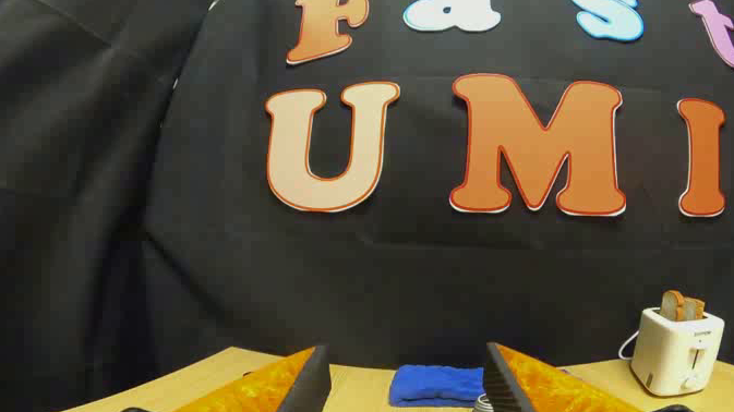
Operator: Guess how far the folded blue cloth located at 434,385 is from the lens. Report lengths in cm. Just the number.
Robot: 55.0
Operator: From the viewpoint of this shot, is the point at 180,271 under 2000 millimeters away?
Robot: yes
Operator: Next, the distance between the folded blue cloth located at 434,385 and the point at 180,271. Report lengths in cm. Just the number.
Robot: 68.0
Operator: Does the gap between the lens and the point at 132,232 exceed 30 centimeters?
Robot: yes
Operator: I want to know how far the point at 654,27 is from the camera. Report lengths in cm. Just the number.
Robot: 56.5
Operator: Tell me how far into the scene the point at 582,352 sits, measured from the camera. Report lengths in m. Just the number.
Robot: 0.620
